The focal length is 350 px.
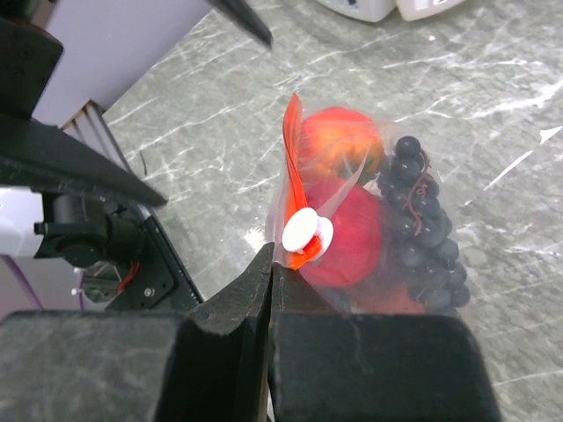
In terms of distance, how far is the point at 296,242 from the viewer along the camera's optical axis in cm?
11.2

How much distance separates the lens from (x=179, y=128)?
20.89 inches

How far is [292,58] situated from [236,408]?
1.631ft

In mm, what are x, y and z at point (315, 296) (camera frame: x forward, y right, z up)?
(89, 7, -22)

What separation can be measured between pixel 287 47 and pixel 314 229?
0.46 m

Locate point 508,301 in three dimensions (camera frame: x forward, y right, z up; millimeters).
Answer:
(326, 210, -88)

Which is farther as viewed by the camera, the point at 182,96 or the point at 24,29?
the point at 182,96

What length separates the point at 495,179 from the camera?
14.10 inches

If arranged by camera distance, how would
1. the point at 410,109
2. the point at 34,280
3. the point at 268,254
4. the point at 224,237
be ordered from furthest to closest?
the point at 34,280
the point at 224,237
the point at 410,109
the point at 268,254

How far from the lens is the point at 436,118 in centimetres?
39.7

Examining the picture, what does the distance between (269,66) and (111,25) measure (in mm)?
274

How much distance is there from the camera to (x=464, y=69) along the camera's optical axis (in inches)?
15.77

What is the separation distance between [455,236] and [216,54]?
0.44 meters

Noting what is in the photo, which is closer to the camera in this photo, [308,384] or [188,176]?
[308,384]

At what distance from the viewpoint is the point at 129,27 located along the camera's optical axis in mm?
564

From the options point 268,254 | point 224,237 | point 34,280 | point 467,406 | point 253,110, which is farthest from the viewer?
point 34,280

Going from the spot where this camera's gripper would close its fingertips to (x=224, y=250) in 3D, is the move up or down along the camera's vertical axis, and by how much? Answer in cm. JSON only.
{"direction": "down", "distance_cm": 3.4}

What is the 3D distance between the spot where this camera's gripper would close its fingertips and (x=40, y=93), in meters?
0.14

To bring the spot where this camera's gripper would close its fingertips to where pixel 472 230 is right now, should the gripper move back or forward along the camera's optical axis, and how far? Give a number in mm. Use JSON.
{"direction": "forward", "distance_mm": 204}

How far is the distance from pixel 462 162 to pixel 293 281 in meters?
0.34

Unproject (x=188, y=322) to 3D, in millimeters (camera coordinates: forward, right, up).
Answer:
(36, -10, -12)

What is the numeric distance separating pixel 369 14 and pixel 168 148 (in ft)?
1.11

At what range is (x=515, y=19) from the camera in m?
0.40

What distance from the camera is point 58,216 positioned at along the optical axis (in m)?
0.36

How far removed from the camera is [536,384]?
30.2 cm

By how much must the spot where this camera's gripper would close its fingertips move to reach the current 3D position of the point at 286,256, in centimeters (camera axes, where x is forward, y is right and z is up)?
(-3.2, 0.5, 0.3)

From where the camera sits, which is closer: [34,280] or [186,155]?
[186,155]
